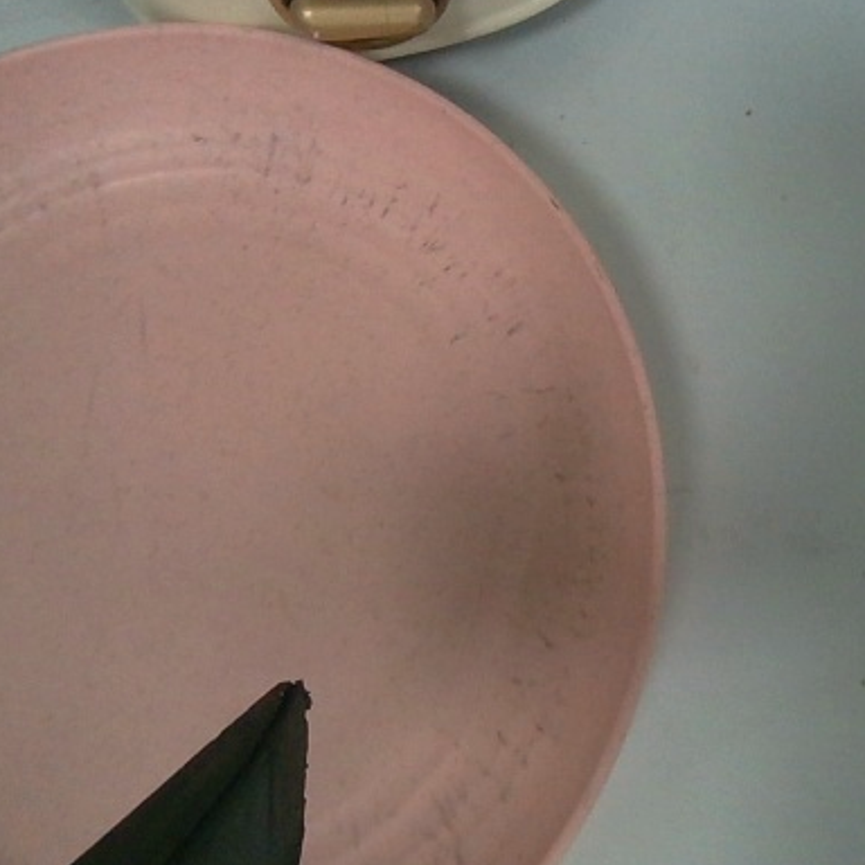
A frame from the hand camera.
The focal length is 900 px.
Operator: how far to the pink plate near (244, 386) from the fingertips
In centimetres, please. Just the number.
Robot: 15.4
